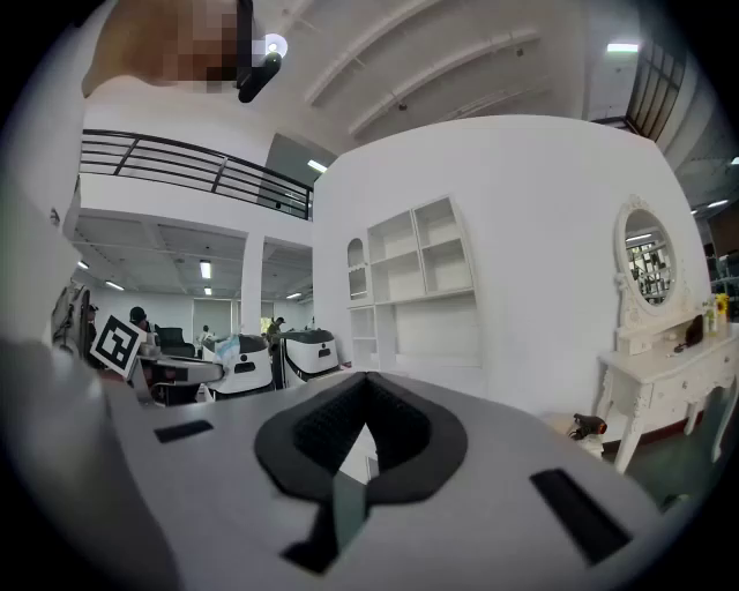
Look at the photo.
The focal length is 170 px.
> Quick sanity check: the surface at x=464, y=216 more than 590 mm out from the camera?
yes
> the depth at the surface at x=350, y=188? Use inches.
about 82.7 in
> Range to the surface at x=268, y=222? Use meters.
about 2.173 m
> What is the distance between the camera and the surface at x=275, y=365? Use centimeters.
about 167.9 cm
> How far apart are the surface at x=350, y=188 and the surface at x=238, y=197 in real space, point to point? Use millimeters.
about 1638 mm
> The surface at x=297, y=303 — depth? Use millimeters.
about 6679 mm
